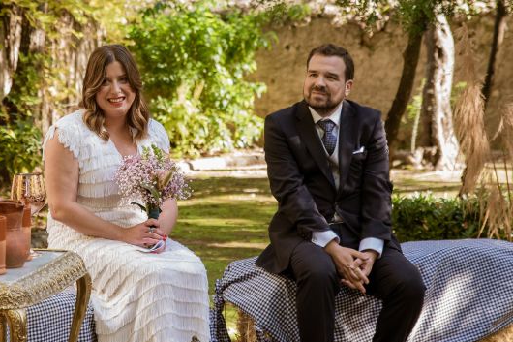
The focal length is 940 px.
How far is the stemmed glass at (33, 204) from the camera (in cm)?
356.2
